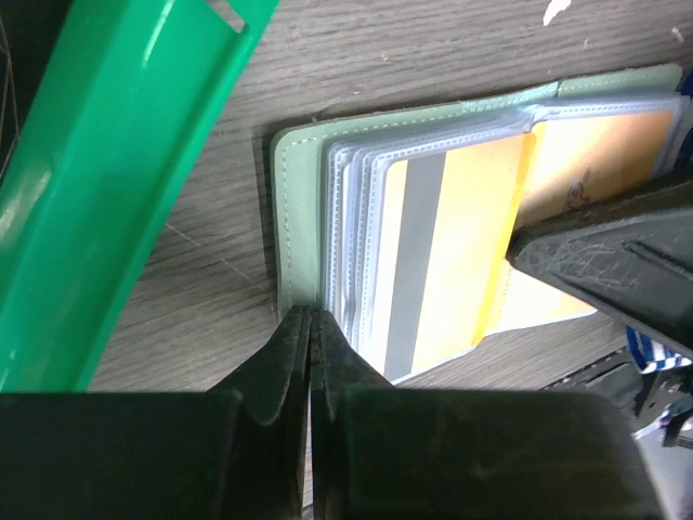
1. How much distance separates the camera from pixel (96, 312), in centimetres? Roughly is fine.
8 cm
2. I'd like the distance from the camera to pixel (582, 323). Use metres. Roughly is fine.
0.25 m
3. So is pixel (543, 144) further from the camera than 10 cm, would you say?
yes
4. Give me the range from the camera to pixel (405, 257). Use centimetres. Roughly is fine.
14 cm
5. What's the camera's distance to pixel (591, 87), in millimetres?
163 mm
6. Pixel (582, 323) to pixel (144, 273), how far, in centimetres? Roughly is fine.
22 cm
